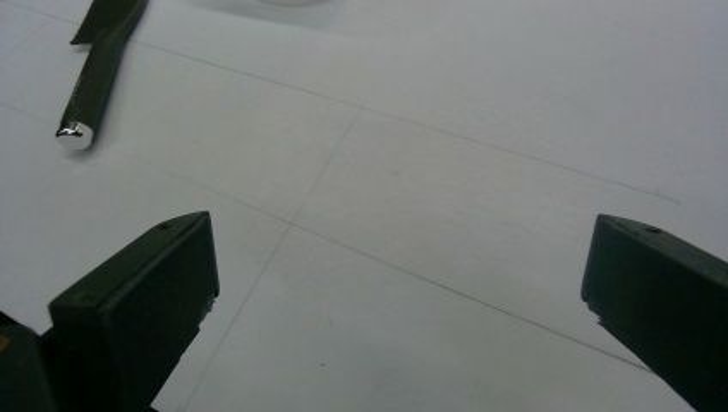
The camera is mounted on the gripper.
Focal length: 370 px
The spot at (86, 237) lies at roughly 22.1 cm from the camera.
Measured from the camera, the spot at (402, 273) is 19.4 cm away.
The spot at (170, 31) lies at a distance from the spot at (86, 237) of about 18.2 cm.
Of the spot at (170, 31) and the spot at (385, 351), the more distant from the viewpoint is the spot at (170, 31).
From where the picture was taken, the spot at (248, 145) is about 24.2 cm away.
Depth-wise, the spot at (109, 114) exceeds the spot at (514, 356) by 9.4 cm.
